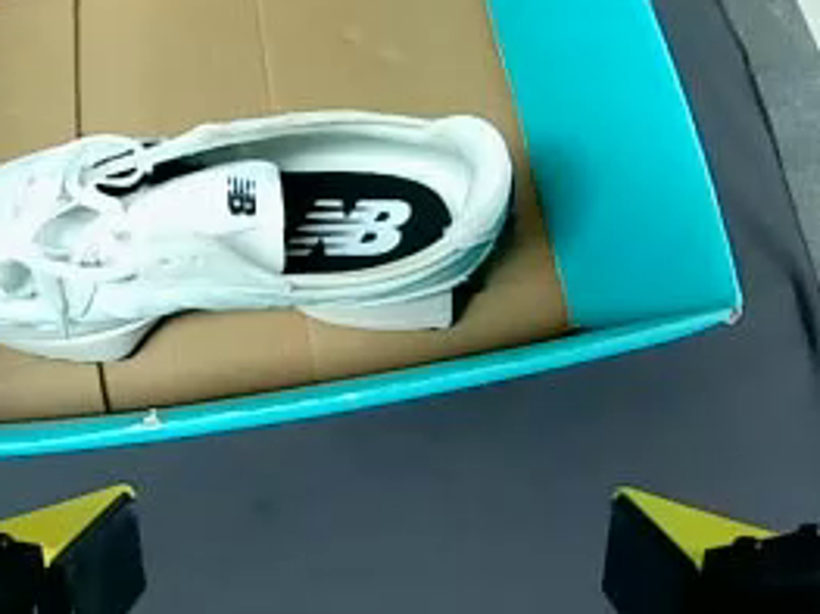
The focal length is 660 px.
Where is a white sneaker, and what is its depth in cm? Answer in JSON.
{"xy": [222, 229], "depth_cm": 25.4}
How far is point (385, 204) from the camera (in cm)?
30.5
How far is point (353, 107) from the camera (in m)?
0.361
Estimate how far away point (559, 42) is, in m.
0.299
